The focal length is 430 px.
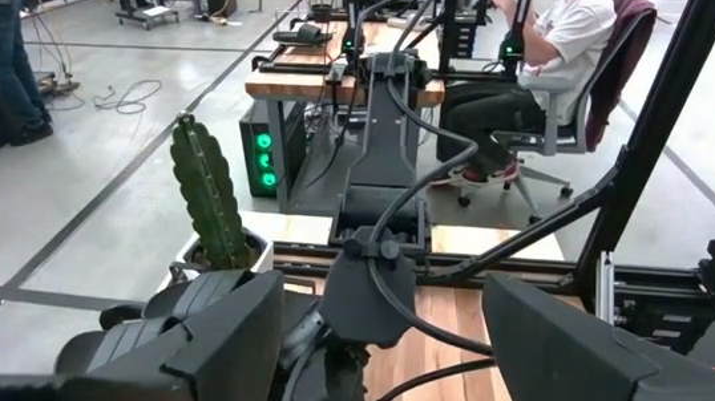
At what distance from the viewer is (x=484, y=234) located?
934mm

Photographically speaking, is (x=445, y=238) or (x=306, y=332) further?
(x=445, y=238)

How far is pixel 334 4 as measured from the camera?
2393 mm

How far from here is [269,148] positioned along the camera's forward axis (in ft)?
7.417

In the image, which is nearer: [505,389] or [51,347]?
[505,389]

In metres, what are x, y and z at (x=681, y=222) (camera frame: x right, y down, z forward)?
(1.786, 0.122, 2.366)

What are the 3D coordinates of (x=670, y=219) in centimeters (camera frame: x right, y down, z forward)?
(174.3, 10.8, 238.8)

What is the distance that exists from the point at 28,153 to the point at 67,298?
1.680 meters

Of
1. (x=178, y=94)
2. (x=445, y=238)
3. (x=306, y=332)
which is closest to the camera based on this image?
(x=306, y=332)

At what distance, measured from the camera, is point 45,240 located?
88.27 inches

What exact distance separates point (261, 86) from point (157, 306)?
1.374 metres

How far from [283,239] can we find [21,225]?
2257 mm

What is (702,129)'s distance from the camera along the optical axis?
3.296 metres

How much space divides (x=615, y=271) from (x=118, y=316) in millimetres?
885

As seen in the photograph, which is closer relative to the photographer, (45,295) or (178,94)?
(45,295)

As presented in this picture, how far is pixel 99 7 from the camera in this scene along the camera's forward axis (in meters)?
6.300

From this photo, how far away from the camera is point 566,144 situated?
209.4 centimetres

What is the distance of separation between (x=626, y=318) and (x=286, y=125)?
5.428ft

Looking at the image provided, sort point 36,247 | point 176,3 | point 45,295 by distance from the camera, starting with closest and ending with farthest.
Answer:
1. point 45,295
2. point 36,247
3. point 176,3

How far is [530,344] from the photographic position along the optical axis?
82mm

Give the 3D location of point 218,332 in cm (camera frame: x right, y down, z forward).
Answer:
(-2.3, 2.2, 6.9)

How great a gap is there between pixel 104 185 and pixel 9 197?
20.97 inches

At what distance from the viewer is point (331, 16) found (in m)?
2.250
